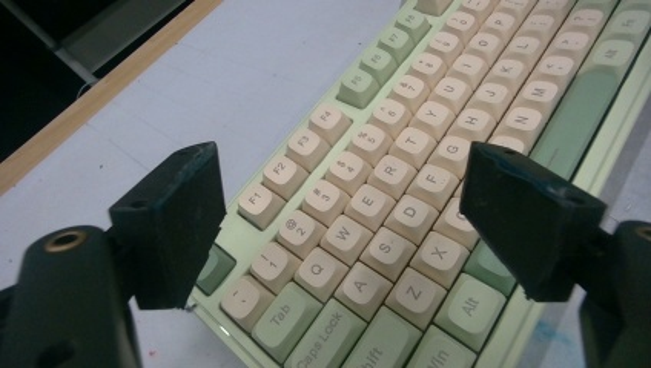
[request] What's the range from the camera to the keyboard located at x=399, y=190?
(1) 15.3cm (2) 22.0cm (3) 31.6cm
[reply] (1)
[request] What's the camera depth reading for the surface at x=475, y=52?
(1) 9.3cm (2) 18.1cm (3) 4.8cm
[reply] (2)
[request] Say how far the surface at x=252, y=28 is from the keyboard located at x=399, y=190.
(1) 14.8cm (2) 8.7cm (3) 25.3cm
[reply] (3)
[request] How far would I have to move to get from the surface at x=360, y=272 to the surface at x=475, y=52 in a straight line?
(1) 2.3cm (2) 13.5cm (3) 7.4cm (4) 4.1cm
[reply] (2)
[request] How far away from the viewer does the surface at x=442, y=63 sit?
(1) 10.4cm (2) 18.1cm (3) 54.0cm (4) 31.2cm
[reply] (2)
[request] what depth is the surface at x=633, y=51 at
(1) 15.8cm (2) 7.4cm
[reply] (1)
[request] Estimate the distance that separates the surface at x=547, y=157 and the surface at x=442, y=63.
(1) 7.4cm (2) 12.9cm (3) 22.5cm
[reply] (1)
